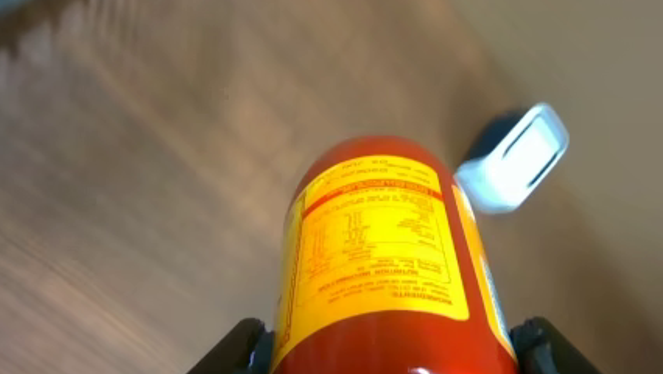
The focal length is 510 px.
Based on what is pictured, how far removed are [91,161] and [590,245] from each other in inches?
29.30

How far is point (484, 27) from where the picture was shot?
64.0cm

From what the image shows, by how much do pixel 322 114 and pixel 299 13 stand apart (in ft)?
0.36

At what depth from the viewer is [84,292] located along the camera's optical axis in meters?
0.44

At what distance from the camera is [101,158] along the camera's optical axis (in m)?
0.45

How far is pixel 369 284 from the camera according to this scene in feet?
0.27

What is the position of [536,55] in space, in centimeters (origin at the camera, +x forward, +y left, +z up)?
(61.8, -26.4, 17.0)

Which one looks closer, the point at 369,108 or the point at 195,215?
the point at 195,215

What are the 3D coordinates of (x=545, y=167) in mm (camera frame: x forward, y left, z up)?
(632, -281, 25)

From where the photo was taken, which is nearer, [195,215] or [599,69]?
[195,215]

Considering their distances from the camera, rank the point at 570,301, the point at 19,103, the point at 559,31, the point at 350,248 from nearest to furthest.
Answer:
the point at 350,248
the point at 19,103
the point at 559,31
the point at 570,301

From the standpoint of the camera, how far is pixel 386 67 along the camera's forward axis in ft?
1.96

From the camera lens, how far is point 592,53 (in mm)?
562

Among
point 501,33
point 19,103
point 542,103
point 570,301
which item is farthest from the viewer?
point 570,301

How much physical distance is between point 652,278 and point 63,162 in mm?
885

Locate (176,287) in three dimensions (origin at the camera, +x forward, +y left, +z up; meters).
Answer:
(0.478, 0.137, -0.090)

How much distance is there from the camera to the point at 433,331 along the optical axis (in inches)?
2.95

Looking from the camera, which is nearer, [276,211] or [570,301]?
[276,211]

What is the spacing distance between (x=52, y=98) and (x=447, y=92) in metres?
0.44

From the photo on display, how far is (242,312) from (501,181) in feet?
1.12

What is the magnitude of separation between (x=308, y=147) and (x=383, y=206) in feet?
1.48

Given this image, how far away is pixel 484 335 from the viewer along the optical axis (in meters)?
0.08

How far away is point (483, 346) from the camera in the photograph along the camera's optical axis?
7.6 centimetres
